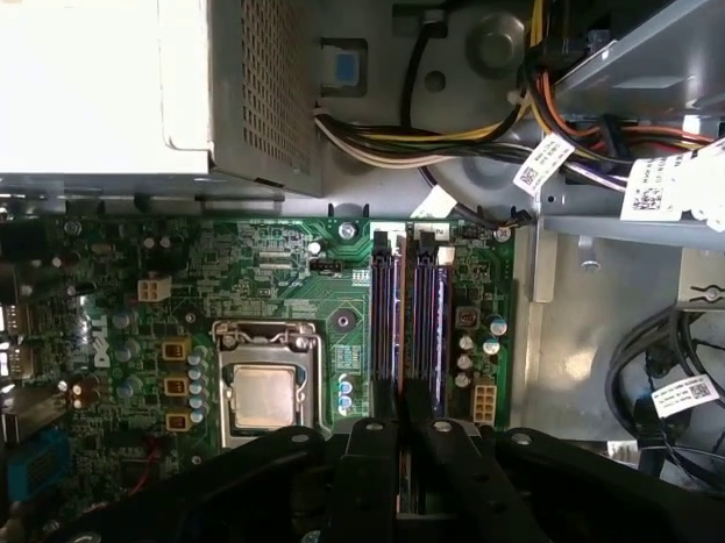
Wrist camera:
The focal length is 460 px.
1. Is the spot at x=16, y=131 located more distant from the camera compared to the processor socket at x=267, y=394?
No.
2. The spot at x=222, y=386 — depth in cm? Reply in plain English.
Around 22.4 cm.
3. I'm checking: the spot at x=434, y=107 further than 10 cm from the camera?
Yes.
